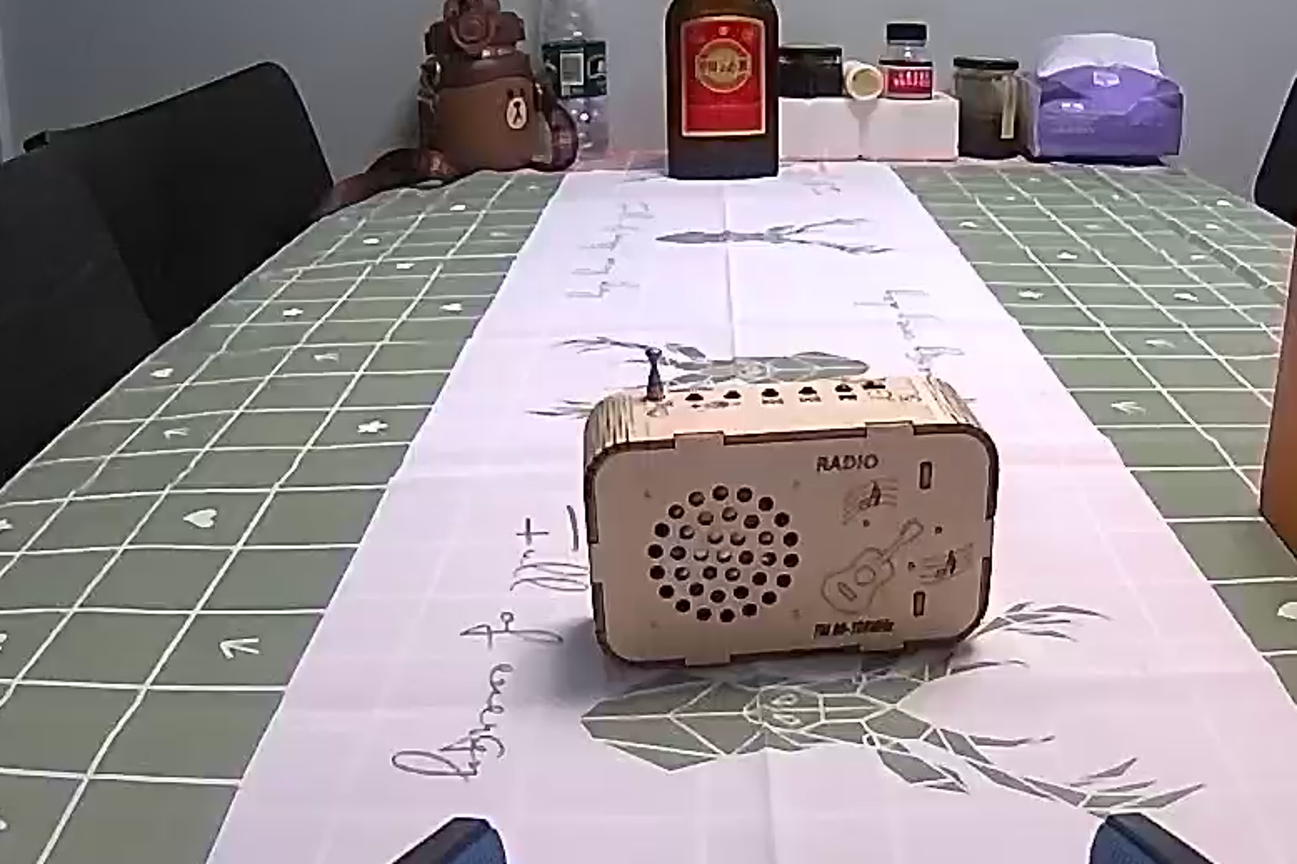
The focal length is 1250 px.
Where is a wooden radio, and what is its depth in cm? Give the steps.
Location: (787, 522)
Endpoints: (584, 511), (994, 511)
Span in pixels = 994 - 584 = 410 px
True span ≈ 11.4 cm
Distance = focal length · true span / span in pixels = 1250 · 11.4 / 410 = 34.8 cm
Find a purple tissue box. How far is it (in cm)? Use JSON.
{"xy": [1109, 97], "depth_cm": 112.1}
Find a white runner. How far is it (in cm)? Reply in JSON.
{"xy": [792, 297], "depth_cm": 70.9}
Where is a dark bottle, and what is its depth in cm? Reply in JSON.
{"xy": [726, 47], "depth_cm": 99.6}
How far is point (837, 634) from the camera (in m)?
0.361
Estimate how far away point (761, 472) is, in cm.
33.6
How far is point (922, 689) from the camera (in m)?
0.350
